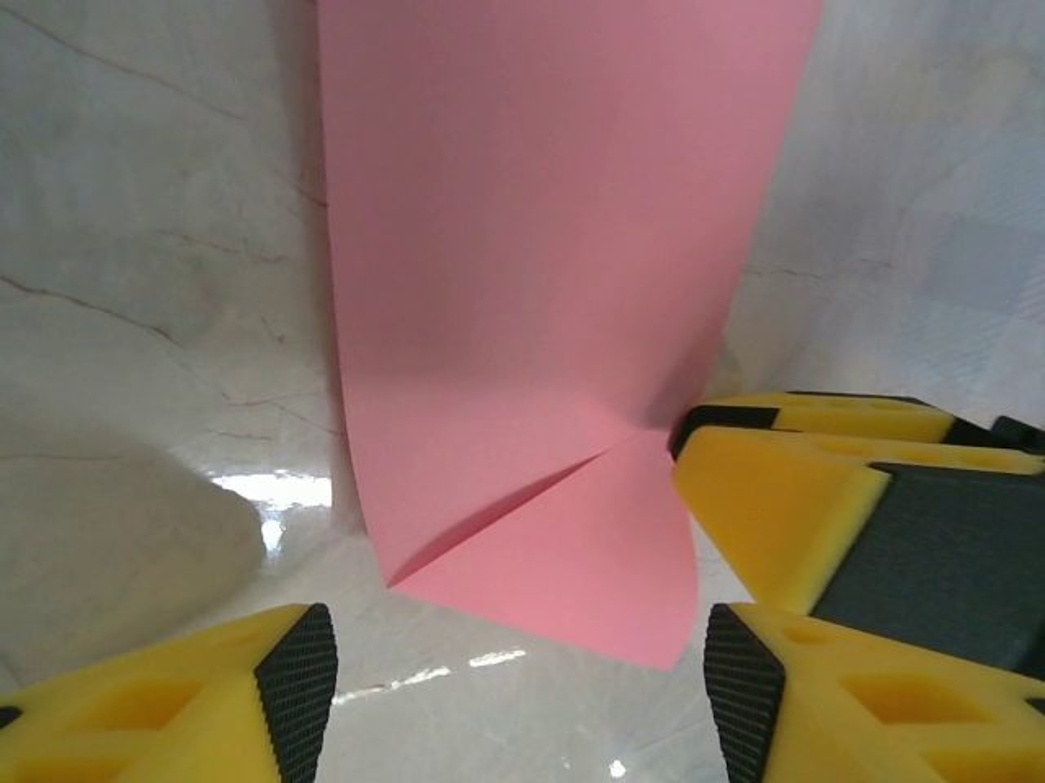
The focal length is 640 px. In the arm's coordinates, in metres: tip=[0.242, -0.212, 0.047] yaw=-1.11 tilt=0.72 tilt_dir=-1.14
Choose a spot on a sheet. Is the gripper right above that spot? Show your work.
Sheet: pixel (541, 245)
Spot straight below the gripper: (401, 532)
Error right in the image ≈ 0.031 m
Error up in the image ≈ 0.046 m
Image right, in the arm's axes = (cos(yaw), sin(yaw)) = (cos(-1.11), sin(-1.11)) = (0.445, -0.896)
Image up, in the arm's axes = (-sin(yaw), cos(yaw)) = (0.896, 0.445)
Move = error right · image right + error up · image up = 0.031 · (0.445, -0.896) + 0.046 · (0.896, 0.445) = (0.055, -0.007) m
Target = tip + move = (0.242, -0.212) + (0.055, -0.007) = (0.297, -0.219) m
Distance to move = √(0.055² + (-0.007)²) = 0.055 m
Lined up (within 0.02 m)? 0.055 ≥ 0.02, so no
